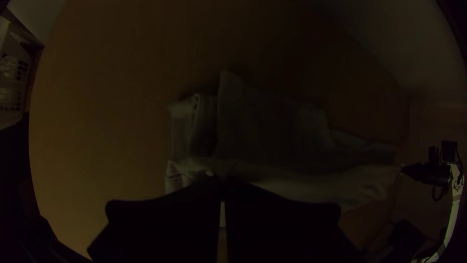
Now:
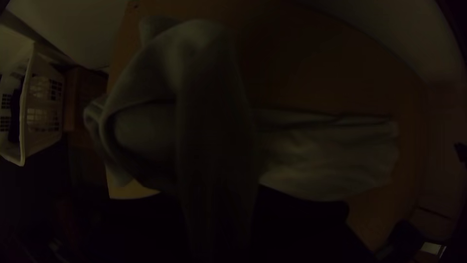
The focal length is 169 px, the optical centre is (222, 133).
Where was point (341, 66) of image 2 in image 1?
[285, 54]
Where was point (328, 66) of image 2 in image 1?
[262, 52]
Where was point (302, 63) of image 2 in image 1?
[222, 45]
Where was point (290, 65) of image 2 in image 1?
[204, 47]
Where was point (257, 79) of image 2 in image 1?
[156, 62]
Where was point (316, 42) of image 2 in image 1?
[253, 23]
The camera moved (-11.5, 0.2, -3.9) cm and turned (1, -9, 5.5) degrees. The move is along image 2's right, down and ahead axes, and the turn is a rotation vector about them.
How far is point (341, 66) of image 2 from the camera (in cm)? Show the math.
Match in image 1: (285, 54)
Lens distortion: too large to triangulate
Depth ≈ 25.4 cm
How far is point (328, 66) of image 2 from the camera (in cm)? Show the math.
Match in image 1: (262, 52)
Lens distortion: too large to triangulate
Depth ≈ 25.1 cm
